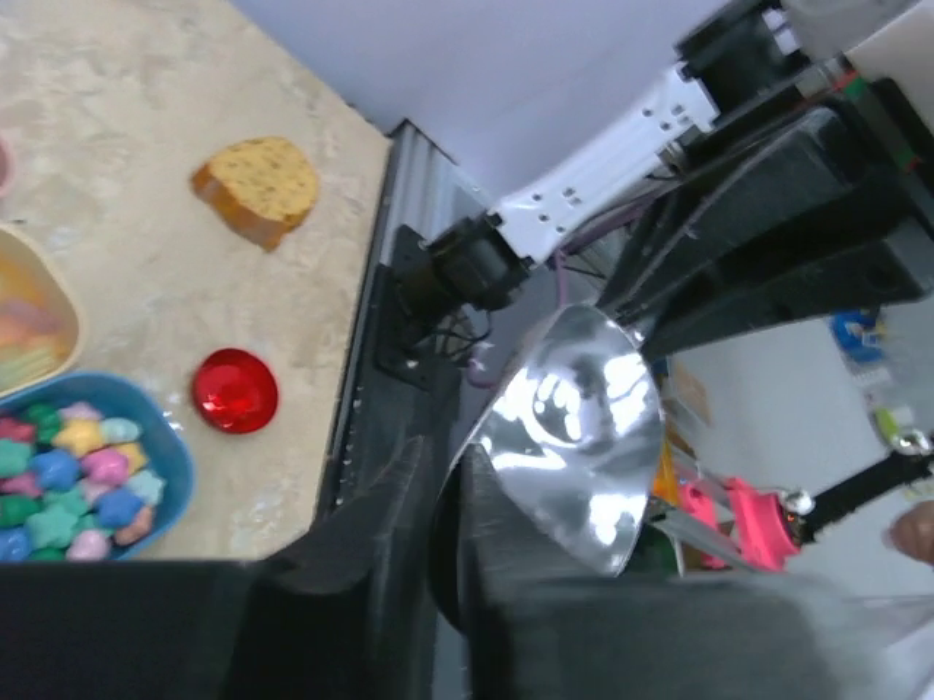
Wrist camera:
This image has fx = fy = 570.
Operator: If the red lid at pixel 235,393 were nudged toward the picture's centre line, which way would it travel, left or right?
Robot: Right.
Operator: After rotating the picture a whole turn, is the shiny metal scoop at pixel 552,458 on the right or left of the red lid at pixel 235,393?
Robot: Right.
